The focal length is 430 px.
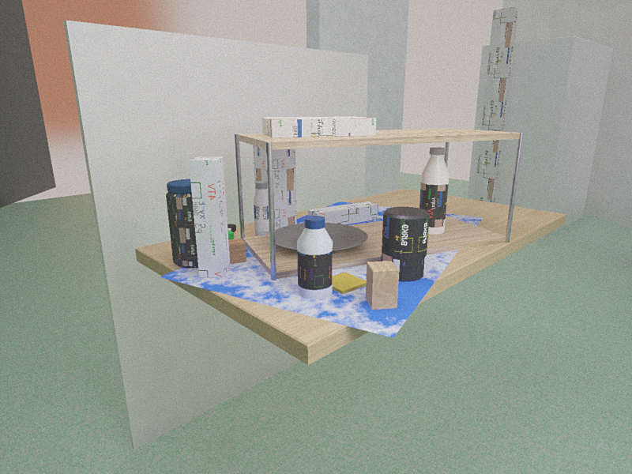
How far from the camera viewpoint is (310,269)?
62.3cm

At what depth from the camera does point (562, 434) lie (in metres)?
1.214

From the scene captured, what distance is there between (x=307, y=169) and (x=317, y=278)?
82.3 cm

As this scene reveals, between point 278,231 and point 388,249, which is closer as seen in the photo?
point 388,249

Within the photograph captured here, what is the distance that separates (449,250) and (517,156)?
229 mm

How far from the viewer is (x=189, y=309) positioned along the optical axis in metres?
1.200

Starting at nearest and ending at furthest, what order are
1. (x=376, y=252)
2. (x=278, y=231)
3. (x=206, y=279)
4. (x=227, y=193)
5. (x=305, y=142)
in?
(x=305, y=142), (x=206, y=279), (x=376, y=252), (x=278, y=231), (x=227, y=193)

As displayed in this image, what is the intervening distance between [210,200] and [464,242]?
1.645 ft

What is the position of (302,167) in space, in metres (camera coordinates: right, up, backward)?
(-0.044, 0.222, -1.381)

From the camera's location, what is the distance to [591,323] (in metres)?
1.832

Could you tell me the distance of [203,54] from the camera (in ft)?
3.523

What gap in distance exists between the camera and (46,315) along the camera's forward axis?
1.925 m

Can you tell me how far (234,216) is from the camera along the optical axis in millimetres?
1238

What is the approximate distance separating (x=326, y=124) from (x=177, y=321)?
0.730 metres

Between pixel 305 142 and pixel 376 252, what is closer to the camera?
pixel 305 142

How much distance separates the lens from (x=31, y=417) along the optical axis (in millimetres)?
1293

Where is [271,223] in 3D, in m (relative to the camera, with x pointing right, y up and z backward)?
(-0.070, 0.021, -0.677)

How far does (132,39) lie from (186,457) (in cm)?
104.4

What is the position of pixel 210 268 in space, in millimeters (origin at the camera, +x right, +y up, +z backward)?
(-175, -53, -713)

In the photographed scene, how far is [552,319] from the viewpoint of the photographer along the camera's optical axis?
6.125ft

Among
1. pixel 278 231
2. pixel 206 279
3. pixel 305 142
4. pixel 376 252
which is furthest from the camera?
pixel 278 231

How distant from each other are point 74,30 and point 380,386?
4.209 ft
